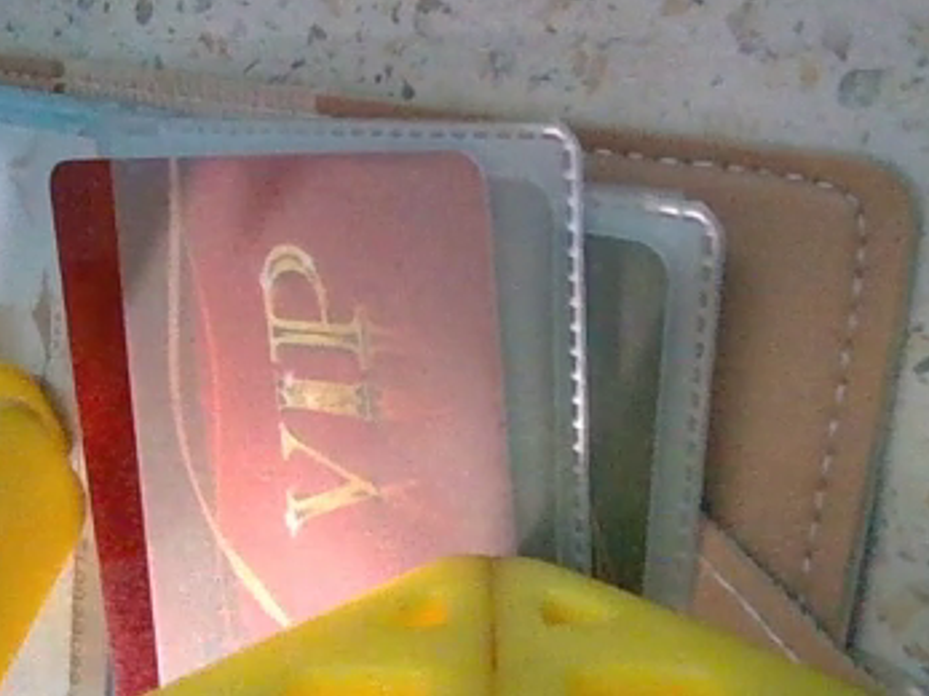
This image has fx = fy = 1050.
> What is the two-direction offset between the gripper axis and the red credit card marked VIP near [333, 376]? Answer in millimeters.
15 millimeters left / 17 millimeters up
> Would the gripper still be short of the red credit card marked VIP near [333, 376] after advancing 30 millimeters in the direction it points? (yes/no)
no
